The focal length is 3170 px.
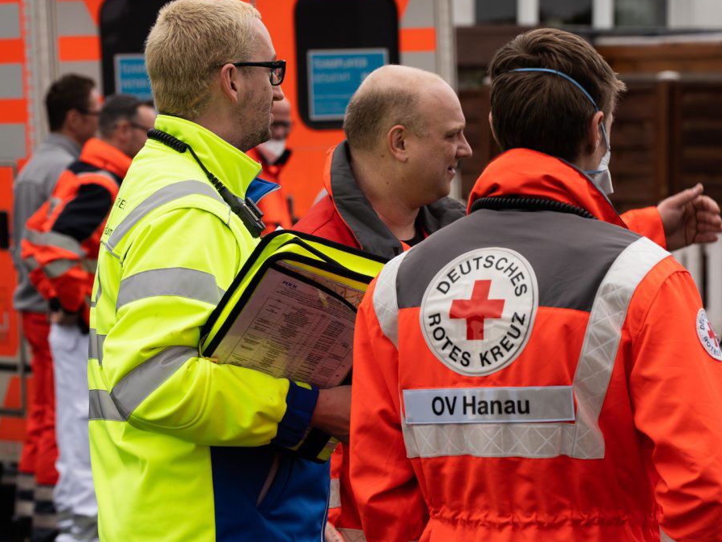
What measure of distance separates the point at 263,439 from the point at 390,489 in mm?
416

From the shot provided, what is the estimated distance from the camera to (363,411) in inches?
228

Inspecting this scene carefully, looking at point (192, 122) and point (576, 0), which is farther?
point (576, 0)

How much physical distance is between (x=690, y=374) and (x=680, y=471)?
163 mm

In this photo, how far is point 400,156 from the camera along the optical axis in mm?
7634

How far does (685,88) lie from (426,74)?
58.8 feet

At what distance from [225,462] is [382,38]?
10.0m

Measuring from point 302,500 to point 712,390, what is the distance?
158 cm

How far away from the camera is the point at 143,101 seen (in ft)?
47.0

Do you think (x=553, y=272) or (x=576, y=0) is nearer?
(x=553, y=272)

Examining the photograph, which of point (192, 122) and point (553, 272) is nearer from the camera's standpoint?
point (553, 272)

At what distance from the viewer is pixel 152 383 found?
5.95 meters

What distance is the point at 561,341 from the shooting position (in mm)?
5243

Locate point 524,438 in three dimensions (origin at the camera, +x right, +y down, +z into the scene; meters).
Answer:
(0.27, 0.28, 5.32)

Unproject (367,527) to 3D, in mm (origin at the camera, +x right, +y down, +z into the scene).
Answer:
(12, 469, 5822)

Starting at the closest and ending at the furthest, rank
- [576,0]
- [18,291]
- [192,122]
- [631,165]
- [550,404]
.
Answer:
[550,404] → [192,122] → [18,291] → [631,165] → [576,0]

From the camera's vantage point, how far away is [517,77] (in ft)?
18.8

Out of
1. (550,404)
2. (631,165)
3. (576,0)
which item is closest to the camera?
(550,404)

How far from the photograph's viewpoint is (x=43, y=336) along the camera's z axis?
14591mm

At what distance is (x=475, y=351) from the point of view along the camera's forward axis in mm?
5425

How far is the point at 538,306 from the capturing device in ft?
17.4

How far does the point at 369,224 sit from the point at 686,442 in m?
2.58

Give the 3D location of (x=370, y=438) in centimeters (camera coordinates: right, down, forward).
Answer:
(2, 30, 577)
